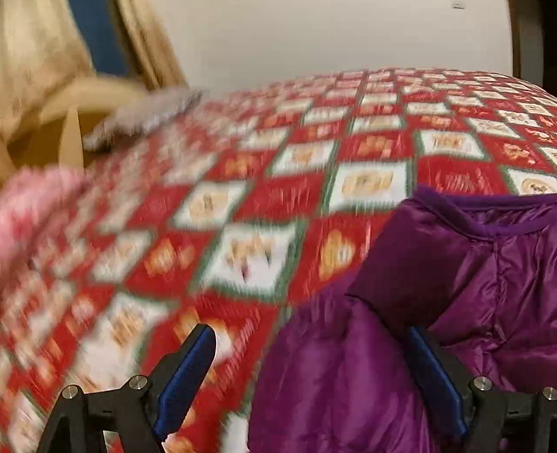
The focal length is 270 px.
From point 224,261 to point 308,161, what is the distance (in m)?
0.176

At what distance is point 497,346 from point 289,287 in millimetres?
142

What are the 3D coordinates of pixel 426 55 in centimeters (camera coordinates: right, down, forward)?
(98.7, -125.2, 140.8)

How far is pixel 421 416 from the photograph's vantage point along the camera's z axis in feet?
0.223

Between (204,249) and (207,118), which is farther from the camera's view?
(207,118)

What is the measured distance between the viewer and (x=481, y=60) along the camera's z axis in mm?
1262

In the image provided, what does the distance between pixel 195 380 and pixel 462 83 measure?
90.9 centimetres

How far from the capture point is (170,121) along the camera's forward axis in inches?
43.97

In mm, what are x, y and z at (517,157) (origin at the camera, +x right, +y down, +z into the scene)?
(286, -96, 225)

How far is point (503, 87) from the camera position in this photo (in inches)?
19.98

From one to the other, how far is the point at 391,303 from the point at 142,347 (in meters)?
0.185

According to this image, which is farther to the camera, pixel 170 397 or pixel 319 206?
pixel 319 206

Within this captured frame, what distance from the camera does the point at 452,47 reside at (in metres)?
1.297

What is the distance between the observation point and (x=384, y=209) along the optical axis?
0.219 meters

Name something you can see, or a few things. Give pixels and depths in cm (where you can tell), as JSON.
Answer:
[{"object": "jacket", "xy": [546, 302]}, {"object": "bedspread", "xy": [263, 223], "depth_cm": 26.1}, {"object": "pink blanket", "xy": [14, 223]}]

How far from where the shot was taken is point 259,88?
111.4cm

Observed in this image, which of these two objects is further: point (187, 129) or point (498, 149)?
point (187, 129)

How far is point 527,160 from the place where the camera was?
0.709ft
